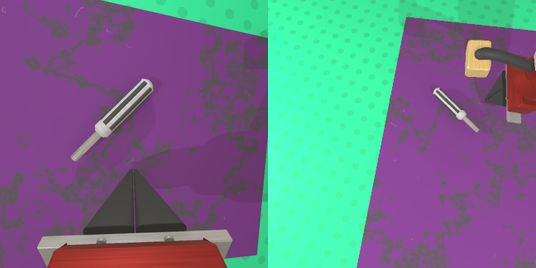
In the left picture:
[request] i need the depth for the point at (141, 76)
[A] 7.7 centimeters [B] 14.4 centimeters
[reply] [B]
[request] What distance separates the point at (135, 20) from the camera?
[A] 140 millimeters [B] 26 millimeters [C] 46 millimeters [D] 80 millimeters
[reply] [A]
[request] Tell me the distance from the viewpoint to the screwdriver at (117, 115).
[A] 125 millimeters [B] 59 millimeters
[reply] [A]
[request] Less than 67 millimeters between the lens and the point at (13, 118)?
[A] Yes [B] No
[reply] [B]
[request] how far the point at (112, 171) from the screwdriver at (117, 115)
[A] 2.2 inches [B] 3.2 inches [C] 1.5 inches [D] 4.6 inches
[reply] [A]
